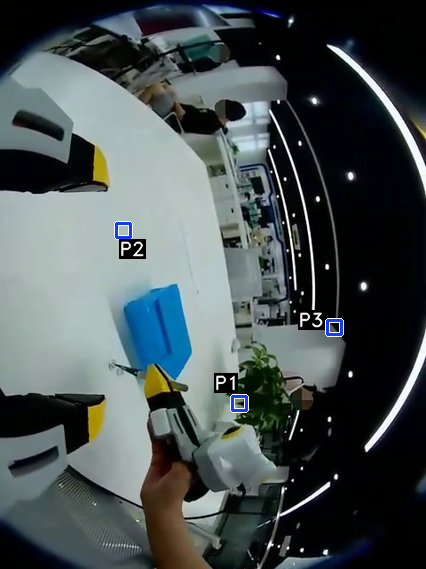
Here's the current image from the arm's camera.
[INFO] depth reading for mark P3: 289.6 centimetres.
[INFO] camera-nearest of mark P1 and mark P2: Mark P2.
